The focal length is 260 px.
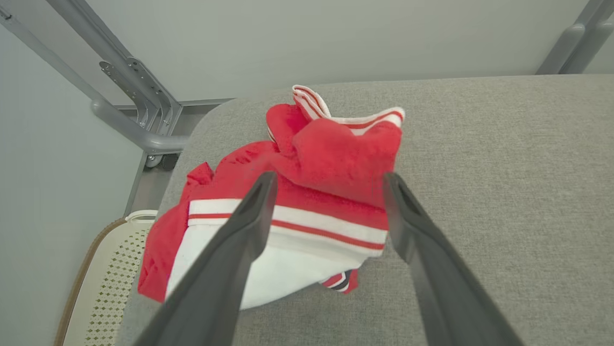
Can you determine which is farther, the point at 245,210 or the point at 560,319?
the point at 560,319

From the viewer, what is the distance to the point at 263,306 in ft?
0.615

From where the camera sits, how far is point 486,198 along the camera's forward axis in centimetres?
18.8

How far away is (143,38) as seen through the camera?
52.0 centimetres

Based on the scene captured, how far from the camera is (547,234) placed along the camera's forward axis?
0.169 meters

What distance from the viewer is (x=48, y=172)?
17.22 inches

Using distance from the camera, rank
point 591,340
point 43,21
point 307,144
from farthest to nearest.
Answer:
point 43,21 → point 591,340 → point 307,144

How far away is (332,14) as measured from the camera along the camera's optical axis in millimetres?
464

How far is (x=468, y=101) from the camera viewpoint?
23.3 cm

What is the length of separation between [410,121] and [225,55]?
1.509ft

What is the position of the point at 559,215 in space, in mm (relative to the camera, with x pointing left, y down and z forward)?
(-180, 30, 172)

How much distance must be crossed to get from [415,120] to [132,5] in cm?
53.0

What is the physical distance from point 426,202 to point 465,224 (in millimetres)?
30

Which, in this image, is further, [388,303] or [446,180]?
[446,180]

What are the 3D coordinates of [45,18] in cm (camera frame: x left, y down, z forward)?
(50.1, -29.5, 48.6)

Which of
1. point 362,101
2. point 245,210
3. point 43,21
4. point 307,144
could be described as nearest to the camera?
point 245,210

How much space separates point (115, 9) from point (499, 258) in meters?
0.664

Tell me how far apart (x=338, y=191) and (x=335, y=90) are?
18.8 cm

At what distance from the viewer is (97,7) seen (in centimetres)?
46.4

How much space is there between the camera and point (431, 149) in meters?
0.215

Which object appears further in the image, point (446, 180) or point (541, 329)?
point (446, 180)

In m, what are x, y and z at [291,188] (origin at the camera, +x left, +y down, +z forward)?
(0.007, 0.008, 0.130)

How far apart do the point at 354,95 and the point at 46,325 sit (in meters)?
0.562
